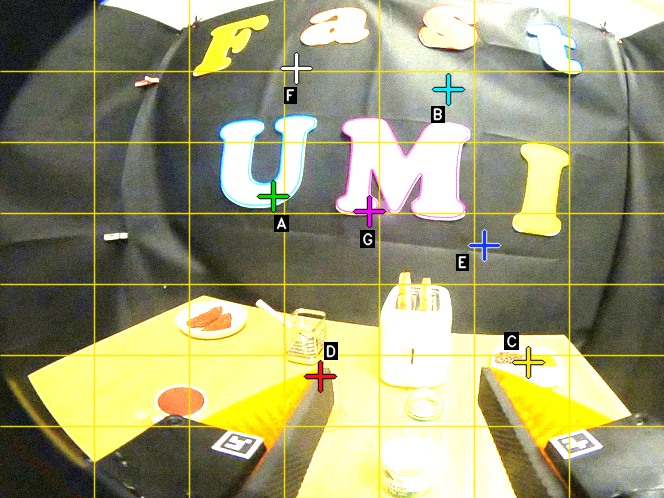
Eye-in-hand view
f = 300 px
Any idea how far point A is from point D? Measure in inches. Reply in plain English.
It's about 30.1 inches.
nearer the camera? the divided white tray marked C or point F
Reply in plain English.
the divided white tray marked C
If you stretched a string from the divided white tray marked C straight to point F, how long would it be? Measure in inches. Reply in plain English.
About 43.6 inches, straight-line.
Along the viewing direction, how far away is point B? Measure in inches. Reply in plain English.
The camera is 26.8 inches from point B.
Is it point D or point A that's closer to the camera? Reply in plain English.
Point D.
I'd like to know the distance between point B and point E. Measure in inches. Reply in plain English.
I get 20.5 inches.
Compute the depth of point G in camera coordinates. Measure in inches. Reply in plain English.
The depth is 30.6 inches.
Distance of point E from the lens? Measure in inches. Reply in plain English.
Roughly 28.0 inches from the viewpoint.
